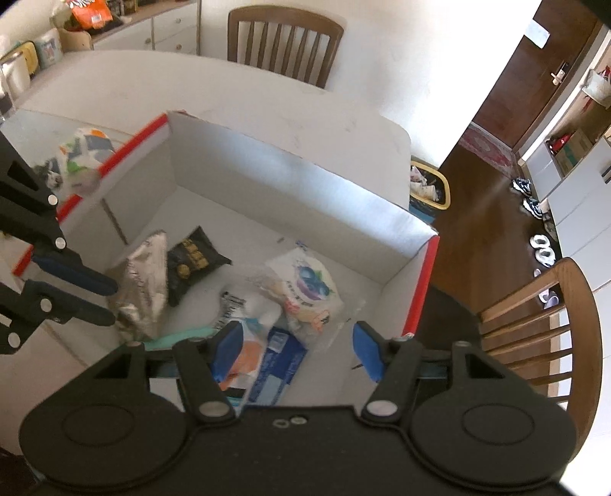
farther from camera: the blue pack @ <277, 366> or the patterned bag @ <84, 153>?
The patterned bag

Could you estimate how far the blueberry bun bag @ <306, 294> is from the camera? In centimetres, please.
23.2 centimetres

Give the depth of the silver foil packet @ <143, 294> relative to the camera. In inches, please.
8.0 inches

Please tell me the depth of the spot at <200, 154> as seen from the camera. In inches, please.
10.2 inches

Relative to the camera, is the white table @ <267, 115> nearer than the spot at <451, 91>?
Yep

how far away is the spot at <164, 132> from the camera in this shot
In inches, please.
9.4 inches

